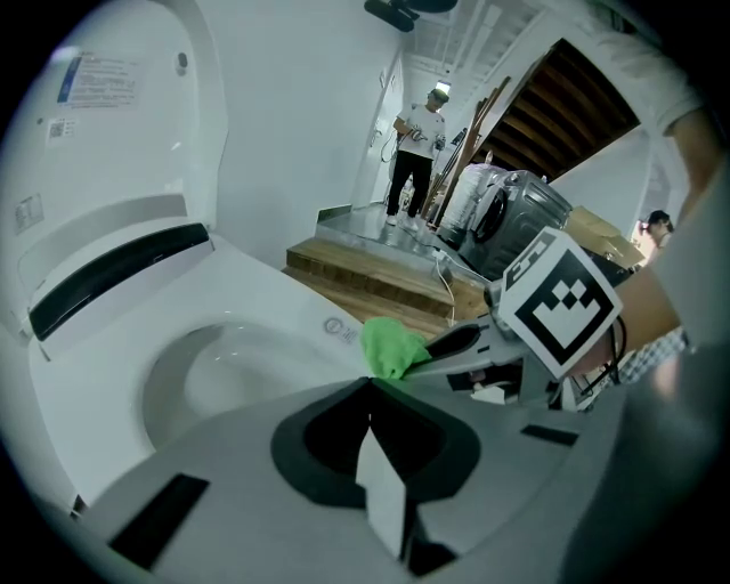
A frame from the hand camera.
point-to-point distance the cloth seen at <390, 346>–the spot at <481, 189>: 212.8 centimeters
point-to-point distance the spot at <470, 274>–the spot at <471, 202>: 106.6 centimeters
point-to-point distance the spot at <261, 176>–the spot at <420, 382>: 80.6 centimeters
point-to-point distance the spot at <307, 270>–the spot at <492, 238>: 130.5 centimeters
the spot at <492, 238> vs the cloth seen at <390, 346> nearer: The cloth seen at <390, 346>
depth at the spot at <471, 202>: 159.3 centimeters
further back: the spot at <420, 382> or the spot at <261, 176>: The spot at <261, 176>
